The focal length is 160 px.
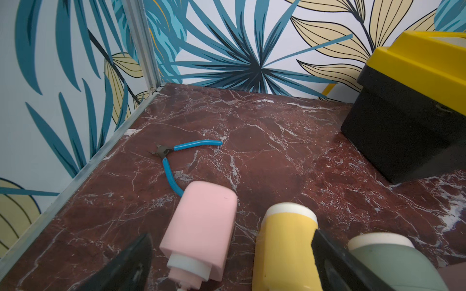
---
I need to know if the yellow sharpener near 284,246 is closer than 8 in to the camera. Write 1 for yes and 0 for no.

1

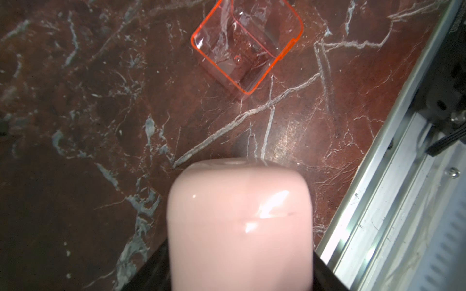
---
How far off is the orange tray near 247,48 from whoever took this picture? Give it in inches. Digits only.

5.4

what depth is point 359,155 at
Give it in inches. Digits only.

5.9

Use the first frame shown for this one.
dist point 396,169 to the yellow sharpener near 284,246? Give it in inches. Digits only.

10.5

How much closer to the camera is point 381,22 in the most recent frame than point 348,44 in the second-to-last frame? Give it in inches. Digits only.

9.8

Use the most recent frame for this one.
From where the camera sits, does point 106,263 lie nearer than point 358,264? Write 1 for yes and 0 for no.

1

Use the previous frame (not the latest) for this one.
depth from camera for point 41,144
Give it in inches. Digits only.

9.6

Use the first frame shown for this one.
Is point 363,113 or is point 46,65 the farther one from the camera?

point 363,113

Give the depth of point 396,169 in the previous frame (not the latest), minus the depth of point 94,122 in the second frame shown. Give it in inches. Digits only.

5.6

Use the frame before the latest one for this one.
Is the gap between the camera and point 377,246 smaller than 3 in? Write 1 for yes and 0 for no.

0

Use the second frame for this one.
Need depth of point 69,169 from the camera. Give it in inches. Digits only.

4.7

